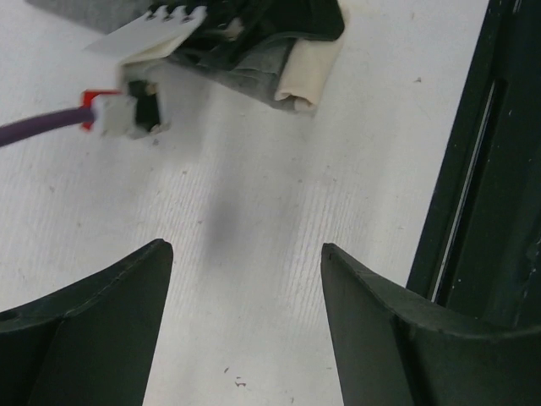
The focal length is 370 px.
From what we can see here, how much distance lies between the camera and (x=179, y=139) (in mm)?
279

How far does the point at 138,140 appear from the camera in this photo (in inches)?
10.88

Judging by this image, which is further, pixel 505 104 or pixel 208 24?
pixel 505 104

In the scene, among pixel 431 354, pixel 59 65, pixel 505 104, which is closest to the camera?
pixel 431 354

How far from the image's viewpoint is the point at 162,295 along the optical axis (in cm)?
13.4

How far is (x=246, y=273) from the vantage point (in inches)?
11.29

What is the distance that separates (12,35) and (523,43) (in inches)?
15.77

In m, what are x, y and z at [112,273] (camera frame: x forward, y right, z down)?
(0.102, -0.045, 0.020)

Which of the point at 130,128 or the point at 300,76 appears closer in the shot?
the point at 130,128

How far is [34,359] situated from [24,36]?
296mm

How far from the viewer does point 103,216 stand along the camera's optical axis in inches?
10.86

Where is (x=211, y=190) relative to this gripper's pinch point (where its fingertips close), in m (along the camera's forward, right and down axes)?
(0.134, -0.035, -0.028)

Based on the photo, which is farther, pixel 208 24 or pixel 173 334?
pixel 173 334

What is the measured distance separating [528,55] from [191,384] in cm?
37.9

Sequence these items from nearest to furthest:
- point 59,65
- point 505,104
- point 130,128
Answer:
point 130,128 → point 59,65 → point 505,104

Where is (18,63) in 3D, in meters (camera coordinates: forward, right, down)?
(0.267, -0.191, -0.105)

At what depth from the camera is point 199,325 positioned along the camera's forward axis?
285 millimetres

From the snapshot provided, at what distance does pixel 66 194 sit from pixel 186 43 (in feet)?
0.510

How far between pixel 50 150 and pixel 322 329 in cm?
25.4

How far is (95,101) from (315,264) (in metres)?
0.200

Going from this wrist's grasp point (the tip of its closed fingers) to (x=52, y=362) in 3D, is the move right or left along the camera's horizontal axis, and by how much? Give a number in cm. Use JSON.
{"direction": "left", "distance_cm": 2.8}

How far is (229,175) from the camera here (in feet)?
0.930

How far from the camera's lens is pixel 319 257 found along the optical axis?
292 millimetres

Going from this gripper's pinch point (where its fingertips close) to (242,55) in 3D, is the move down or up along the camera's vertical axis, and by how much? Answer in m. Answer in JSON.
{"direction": "up", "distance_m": 0.103}

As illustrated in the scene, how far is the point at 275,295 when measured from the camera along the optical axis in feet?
0.949

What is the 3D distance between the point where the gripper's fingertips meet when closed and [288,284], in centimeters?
15.0

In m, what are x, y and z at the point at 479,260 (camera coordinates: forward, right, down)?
(0.302, 0.170, 0.047)
